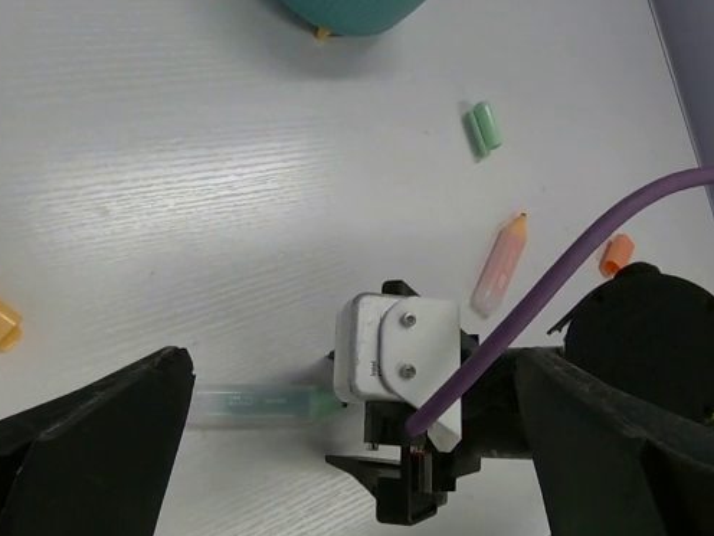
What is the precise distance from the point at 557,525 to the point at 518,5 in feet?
1.829

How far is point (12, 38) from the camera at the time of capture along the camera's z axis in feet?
1.040

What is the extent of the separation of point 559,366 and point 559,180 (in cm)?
45.8

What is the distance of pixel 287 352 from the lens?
0.363 meters

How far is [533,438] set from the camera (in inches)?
5.29

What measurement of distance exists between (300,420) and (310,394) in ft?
0.057

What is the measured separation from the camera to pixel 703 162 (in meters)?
0.739

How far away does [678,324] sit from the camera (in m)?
0.185

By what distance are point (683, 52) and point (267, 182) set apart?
64.5cm

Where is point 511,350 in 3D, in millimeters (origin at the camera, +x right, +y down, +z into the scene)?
(75, 40, 270)

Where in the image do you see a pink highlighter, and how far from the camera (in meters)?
[500,262], 0.464 meters

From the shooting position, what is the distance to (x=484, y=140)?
48.2 centimetres

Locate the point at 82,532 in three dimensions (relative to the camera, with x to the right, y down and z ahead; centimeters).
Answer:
(-4.8, 4.6, 9.6)

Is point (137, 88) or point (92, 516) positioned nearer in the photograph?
point (92, 516)

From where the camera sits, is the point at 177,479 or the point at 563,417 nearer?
the point at 563,417

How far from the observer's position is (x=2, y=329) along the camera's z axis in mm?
272

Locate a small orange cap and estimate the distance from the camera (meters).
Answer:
[615,252], 0.545 meters

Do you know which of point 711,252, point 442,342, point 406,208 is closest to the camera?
point 442,342

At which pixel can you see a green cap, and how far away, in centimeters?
(485, 127), 47.9 centimeters

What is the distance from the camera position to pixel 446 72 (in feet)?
1.606
